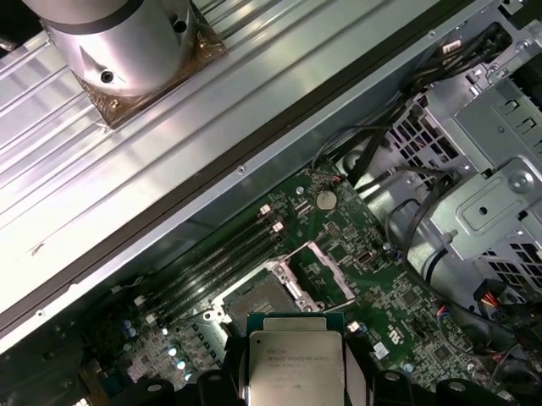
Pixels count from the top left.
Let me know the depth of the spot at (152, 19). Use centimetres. It's about 30.7cm away.
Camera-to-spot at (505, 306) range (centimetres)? Maybe 23.6cm.
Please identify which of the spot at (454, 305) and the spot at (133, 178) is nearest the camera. That's the spot at (454, 305).
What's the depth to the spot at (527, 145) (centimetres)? It's roughly 25.1cm from the lens.
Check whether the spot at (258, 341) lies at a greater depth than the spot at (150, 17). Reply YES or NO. NO.
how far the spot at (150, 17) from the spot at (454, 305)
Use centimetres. Somewhere around 38.6cm.
